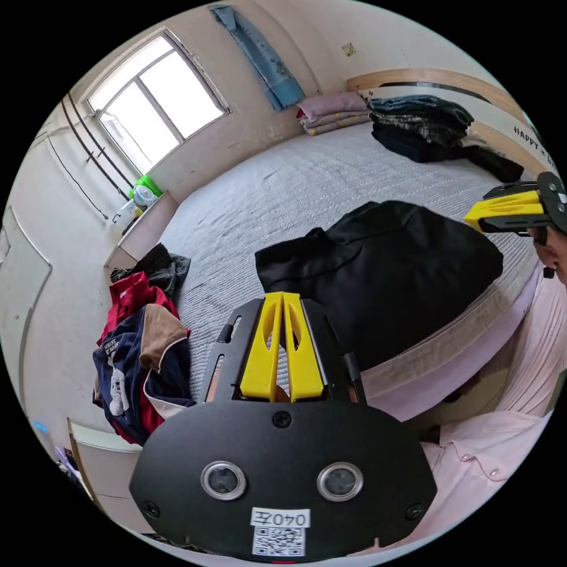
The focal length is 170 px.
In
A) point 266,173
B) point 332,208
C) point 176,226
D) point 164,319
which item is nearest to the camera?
point 164,319

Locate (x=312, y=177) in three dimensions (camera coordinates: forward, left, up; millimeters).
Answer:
(673, -130, 487)

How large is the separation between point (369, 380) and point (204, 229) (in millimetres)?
959

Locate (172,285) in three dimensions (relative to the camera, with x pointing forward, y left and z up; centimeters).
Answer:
(53.0, 40.5, -0.5)

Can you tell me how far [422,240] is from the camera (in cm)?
26.1

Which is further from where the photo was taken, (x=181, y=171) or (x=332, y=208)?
(x=181, y=171)

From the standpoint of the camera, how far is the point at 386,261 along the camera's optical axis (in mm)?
264

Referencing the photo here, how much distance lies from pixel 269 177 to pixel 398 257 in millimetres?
934

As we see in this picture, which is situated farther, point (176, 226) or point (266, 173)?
point (176, 226)

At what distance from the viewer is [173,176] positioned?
1.719 metres

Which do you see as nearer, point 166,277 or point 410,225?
point 410,225

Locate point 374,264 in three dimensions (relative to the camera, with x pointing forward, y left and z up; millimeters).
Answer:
(269, -163, 34)

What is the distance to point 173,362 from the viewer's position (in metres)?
0.309

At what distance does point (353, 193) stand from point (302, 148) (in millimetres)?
986

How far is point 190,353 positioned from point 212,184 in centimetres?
195.3

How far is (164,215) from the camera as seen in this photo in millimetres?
1640

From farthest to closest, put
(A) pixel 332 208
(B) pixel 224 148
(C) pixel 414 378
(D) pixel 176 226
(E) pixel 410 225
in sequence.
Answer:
(B) pixel 224 148, (D) pixel 176 226, (A) pixel 332 208, (E) pixel 410 225, (C) pixel 414 378

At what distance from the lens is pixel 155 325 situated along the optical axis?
1.210 feet

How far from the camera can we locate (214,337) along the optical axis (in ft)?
1.207

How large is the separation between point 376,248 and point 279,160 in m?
1.224

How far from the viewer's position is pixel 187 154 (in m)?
1.583

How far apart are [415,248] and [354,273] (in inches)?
5.67

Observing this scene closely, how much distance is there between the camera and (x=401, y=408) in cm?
16.7
